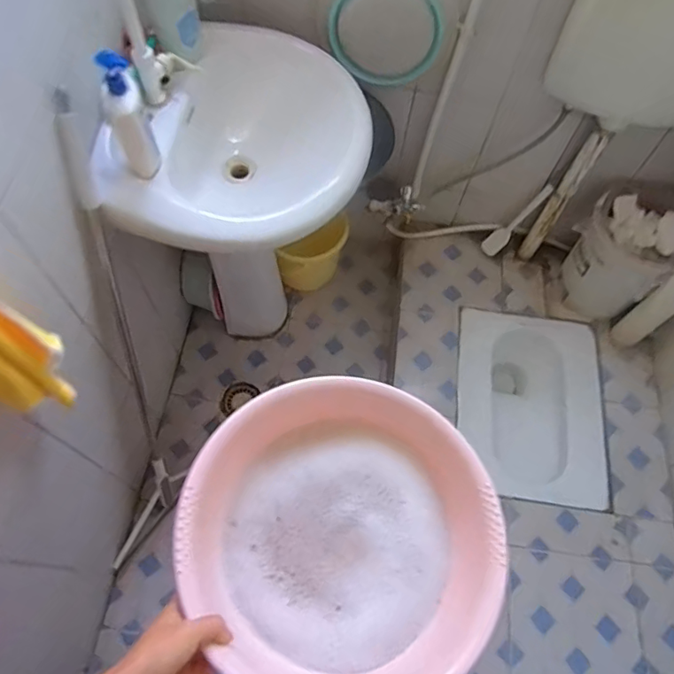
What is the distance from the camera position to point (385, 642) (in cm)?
58.9

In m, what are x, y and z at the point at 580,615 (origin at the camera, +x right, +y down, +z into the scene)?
(0.516, 0.590, 1.108)

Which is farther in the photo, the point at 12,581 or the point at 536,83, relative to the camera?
the point at 536,83

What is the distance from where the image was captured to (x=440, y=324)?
140.9cm

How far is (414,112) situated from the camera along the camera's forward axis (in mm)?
1232

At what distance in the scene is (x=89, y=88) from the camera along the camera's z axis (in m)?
0.794

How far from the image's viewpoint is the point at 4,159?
25.63 inches

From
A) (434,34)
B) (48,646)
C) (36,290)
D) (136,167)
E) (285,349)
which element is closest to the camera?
(36,290)

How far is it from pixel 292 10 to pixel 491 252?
0.798m

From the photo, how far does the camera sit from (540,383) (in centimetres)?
141.8

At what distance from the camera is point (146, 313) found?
123.3 centimetres

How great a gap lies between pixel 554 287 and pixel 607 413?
1.198ft

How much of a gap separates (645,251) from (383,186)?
652mm

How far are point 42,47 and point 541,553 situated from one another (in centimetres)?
127.6

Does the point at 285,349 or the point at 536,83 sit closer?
the point at 536,83

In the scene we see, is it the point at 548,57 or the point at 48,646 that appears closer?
the point at 48,646

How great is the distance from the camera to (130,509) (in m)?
1.207

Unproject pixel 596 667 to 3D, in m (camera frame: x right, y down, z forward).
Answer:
(0.533, 0.680, 1.073)

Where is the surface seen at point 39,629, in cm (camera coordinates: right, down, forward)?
(-53.3, 52.3, 92.2)

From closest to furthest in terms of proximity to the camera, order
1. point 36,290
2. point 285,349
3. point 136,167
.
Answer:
point 36,290 → point 136,167 → point 285,349

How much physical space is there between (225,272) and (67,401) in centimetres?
70.2

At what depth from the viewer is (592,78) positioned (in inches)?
41.75

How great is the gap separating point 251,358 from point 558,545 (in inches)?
35.27
